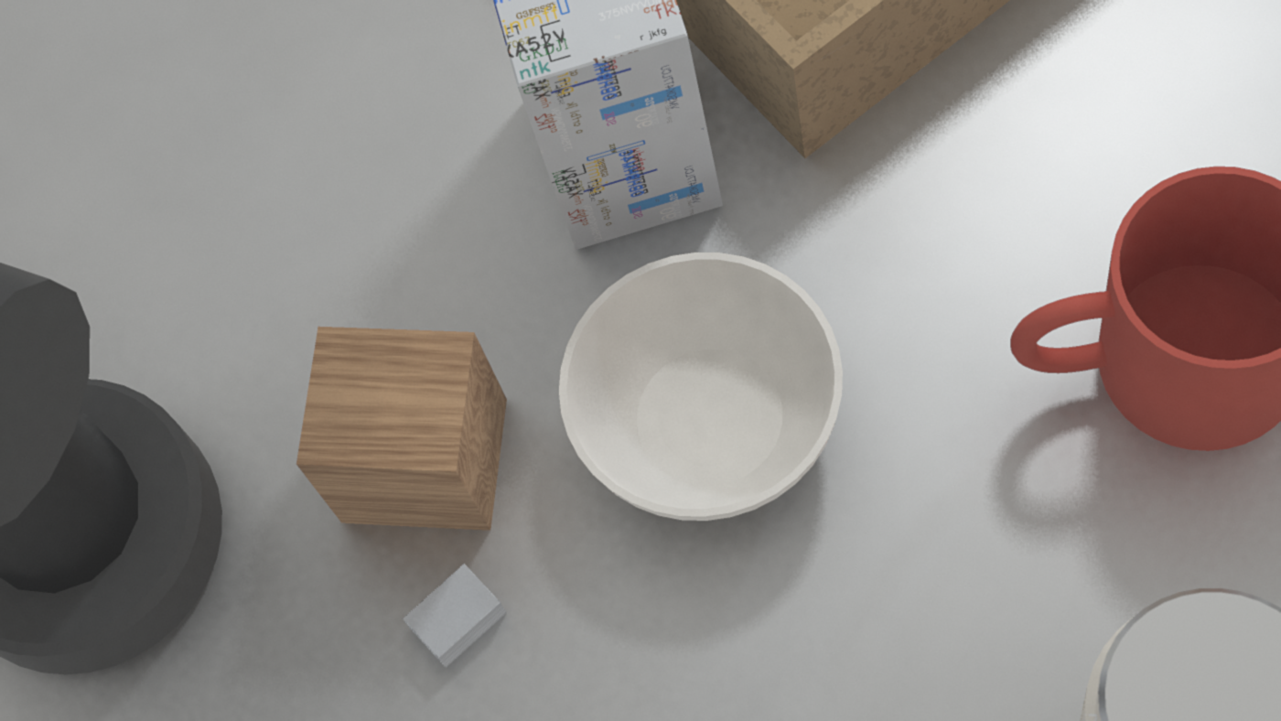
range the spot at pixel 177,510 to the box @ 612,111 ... 23.0cm
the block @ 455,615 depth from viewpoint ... 88.0cm
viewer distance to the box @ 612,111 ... 85.7cm
